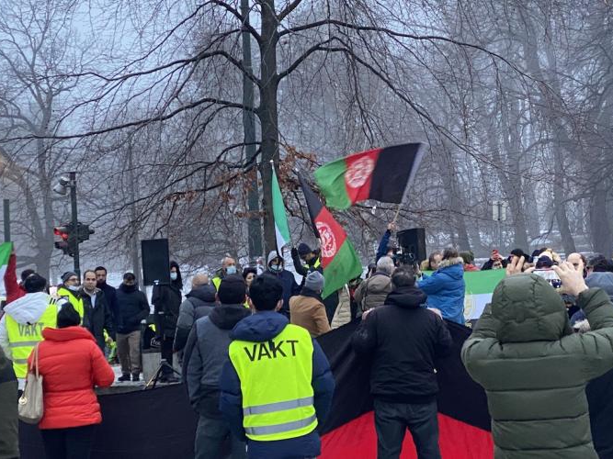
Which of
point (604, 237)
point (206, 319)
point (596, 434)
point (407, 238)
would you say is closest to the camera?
point (596, 434)

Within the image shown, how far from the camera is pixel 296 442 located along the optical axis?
5677 millimetres

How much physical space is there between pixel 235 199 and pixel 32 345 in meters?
5.80

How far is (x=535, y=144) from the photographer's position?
20.5m

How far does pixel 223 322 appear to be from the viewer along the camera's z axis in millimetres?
6720

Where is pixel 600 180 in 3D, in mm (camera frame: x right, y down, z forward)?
(8075, -1350, 25591)

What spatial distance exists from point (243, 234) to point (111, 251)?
6687 millimetres

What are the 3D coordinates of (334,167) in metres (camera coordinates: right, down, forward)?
(0.27, -0.59, 8.97)

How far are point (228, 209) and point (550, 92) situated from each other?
5.02m

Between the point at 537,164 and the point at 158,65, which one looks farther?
the point at 537,164

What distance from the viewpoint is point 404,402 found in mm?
6776

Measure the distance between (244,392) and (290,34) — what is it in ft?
32.0

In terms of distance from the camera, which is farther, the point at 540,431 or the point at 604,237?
the point at 604,237

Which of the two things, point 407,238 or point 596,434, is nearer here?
point 596,434

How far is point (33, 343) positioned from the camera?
29.0 ft

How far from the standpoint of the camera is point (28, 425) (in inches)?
327

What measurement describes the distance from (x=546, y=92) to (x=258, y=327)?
28.7ft

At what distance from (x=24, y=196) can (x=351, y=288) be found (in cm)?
533

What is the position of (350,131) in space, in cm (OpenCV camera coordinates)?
(66, -146, 1399)

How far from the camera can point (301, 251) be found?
44.8 ft

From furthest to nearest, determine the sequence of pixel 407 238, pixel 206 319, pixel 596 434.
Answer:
pixel 407 238
pixel 206 319
pixel 596 434

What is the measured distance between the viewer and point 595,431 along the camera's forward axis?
19.1 feet

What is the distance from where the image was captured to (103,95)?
13.7m
